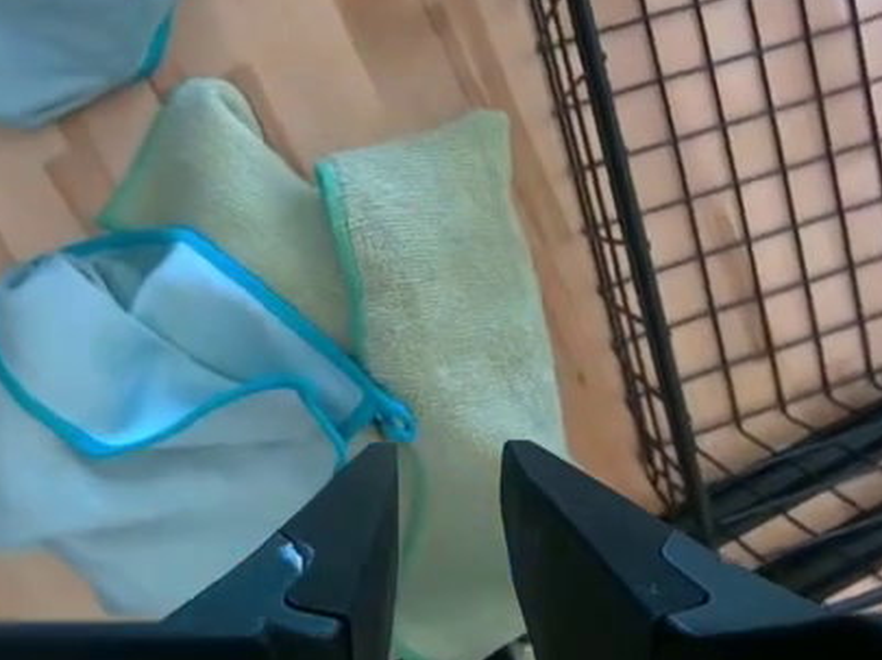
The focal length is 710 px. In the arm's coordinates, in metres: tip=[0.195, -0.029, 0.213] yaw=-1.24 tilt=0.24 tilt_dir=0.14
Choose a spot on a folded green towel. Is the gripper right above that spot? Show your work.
Folded green towel: pixel (436, 299)
Spot straight below the gripper: (408, 357)
Offset right in the image ≈ 0.012 m
Offset up in the image ≈ 0.022 m
Image right, in the arm's axes = (cos(yaw), sin(yaw)) = (cos(-1.24), sin(-1.24)) = (0.325, -0.946)
Image up, in the arm's axes = (-sin(yaw), cos(yaw)) = (0.946, 0.325)
Move = offset right · image right + offset up · image up = 0.012 · (0.325, -0.946) + 0.022 · (0.946, 0.325) = (0.025, -0.004) m
Target = tip + move = (0.195, -0.029) + (0.025, -0.004) = (0.220, -0.033) m
Length of the move = √(0.025² + (-0.004)²) = 0.025 m
Lined up (within 0.02 m)? 0.025 ≥ 0.02, so no
